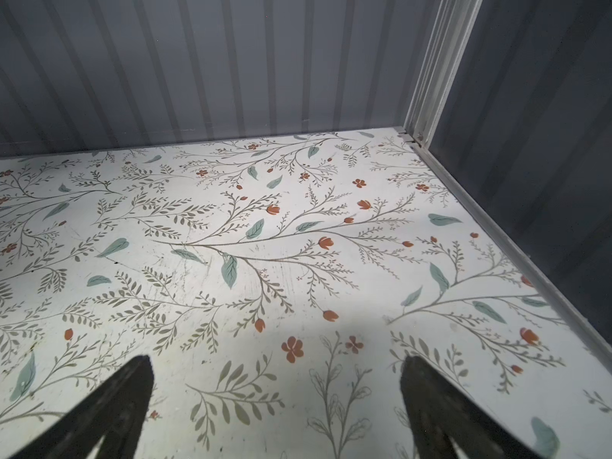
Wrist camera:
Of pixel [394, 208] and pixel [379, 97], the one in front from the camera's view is pixel [394, 208].
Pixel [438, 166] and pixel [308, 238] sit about 296 millimetres from each other.
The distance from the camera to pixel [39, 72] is 331 millimetres.
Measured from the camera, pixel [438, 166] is 446 millimetres away.
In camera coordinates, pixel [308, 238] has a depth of 269 millimetres.
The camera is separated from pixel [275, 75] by 397 millimetres.
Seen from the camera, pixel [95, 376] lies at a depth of 171 millimetres.
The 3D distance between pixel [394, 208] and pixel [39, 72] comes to 527 millimetres.
